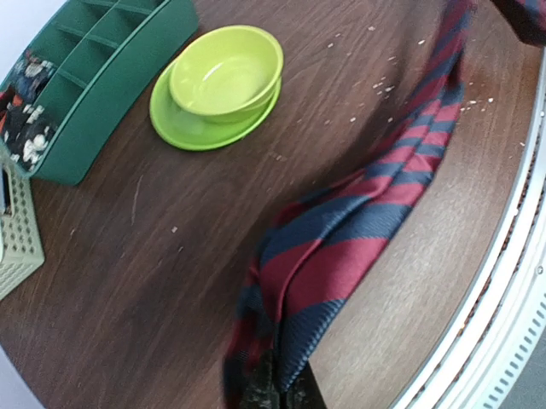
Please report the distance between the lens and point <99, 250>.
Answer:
Roughly 29.0 centimeters
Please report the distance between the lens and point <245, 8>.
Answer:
Roughly 33.2 centimeters
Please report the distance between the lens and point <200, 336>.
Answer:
Roughly 26.3 centimeters
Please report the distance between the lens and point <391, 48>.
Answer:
Roughly 30.1 centimeters
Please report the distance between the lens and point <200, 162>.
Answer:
Roughly 29.5 centimeters
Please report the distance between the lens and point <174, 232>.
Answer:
Roughly 28.4 centimeters
